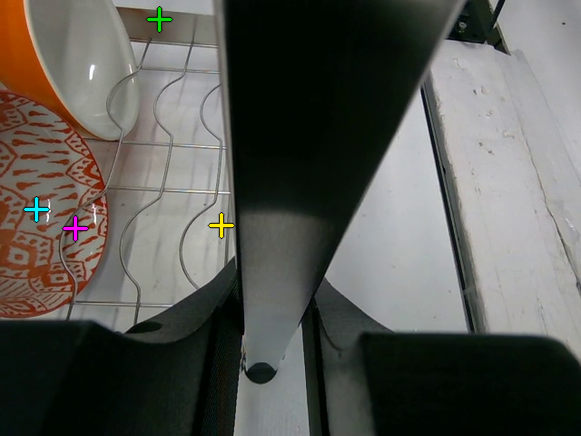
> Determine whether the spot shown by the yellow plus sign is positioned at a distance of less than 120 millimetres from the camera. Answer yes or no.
no
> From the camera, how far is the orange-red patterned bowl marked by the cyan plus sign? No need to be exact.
235 millimetres
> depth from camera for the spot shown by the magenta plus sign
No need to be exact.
241 millimetres
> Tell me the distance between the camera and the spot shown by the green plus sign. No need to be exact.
367 millimetres
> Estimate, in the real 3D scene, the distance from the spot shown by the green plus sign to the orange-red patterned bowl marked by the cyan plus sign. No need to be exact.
243 millimetres
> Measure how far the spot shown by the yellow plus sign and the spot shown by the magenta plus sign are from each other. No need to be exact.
104 millimetres
